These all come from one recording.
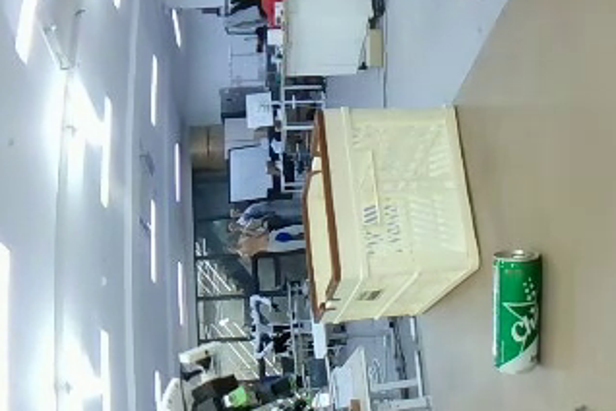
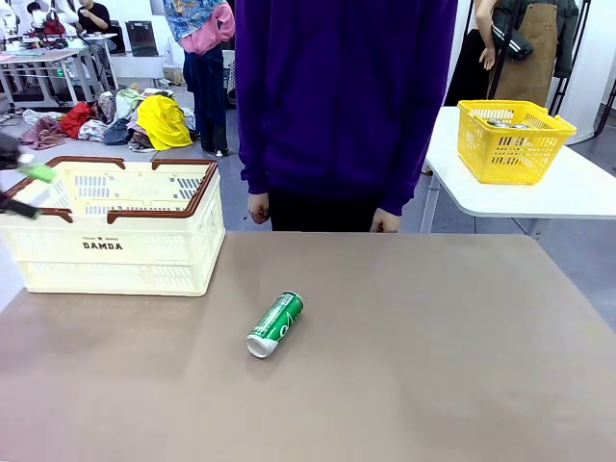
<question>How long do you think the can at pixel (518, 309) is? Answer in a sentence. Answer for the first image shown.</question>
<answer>The longest visible dimension of the can at pixel (518, 309) is 14.1 centimetres.</answer>
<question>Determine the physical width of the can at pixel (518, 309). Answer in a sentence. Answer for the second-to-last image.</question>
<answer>Width-wise, the can at pixel (518, 309) comes in at 5.5 centimetres.</answer>
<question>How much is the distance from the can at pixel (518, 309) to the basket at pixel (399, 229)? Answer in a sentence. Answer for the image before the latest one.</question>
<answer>The segment joining the can at pixel (518, 309) and the basket at pixel (399, 229) has a length of 24.3 centimetres.</answer>
